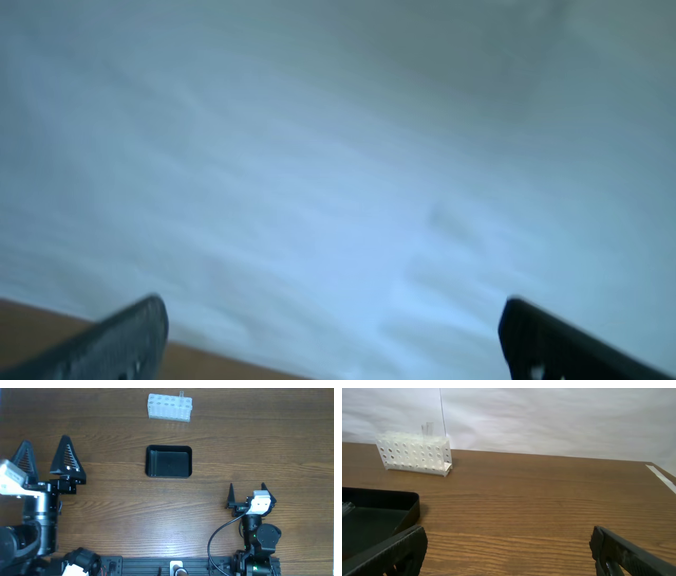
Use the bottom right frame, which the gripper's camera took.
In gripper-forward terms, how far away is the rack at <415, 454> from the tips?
0.347 m more.
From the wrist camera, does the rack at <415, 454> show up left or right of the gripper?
For the rack at <415, 454>, it's left.
